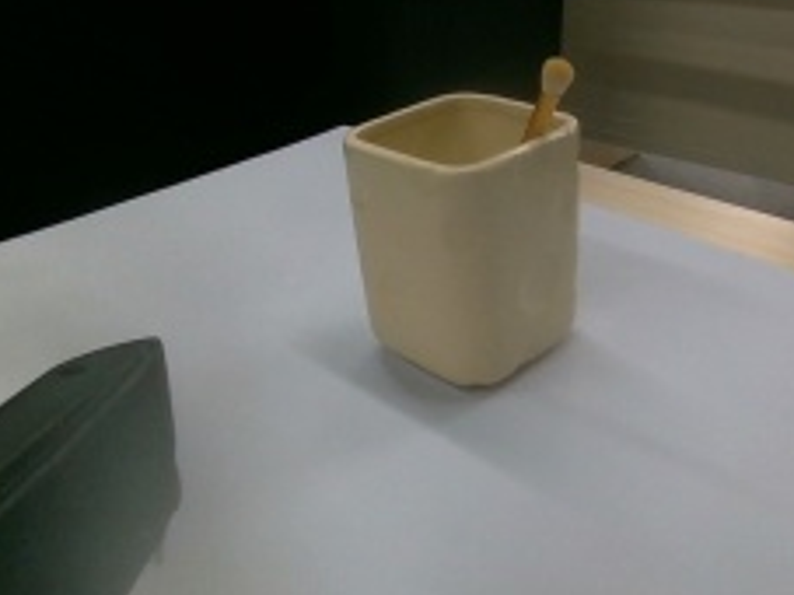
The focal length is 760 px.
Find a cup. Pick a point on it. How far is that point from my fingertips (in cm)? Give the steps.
Where the fingertips would meet: pixel (531, 357), depth ≈ 11.2 cm
Cup: pixel (466, 236), depth ≈ 30.1 cm
Ahead = object depth − fingertip depth = 30.1 − 11.2 = 18.9 cm
Right of the fingertips ≈ -1.0 cm
Down from the fingertips ≈ -3.7 cm
Distance = √(ahead² + right² + down²) = √(18.9² + (-1.0)² + (-3.7)²) = 19.3 cm
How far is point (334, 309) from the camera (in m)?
0.42
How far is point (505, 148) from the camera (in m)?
0.37
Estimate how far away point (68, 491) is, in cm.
6.7
